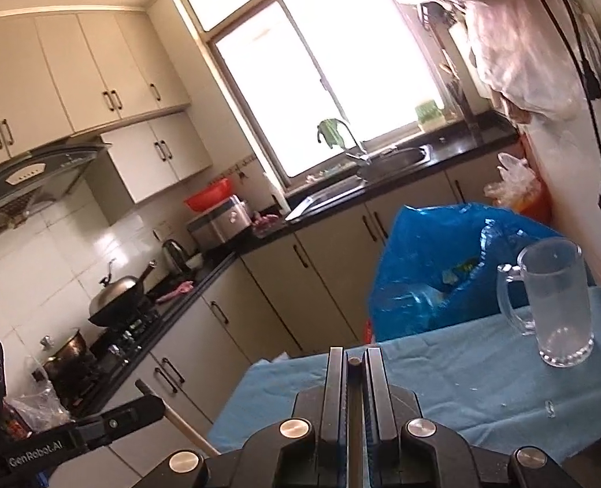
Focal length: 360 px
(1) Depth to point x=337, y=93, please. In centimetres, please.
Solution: 194.8 centimetres
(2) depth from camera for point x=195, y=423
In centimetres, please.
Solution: 124.6 centimetres
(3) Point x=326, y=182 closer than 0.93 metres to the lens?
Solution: no
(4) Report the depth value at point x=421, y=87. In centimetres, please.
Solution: 175.4 centimetres
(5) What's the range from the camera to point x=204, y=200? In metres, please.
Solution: 2.107 metres
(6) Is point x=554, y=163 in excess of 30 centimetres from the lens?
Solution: yes
